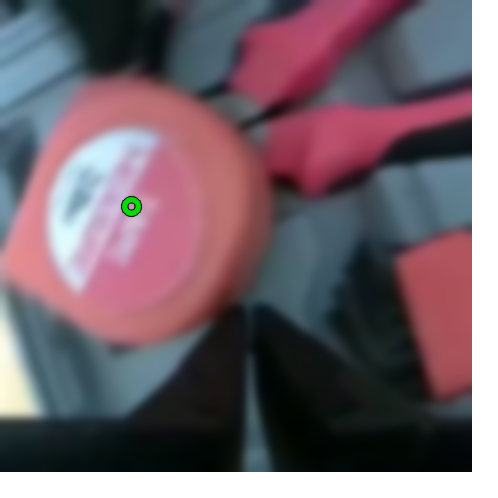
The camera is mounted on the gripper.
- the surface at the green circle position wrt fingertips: Left by 2.6 cm; up by 3.1 cm; forward by 0.0 cm.
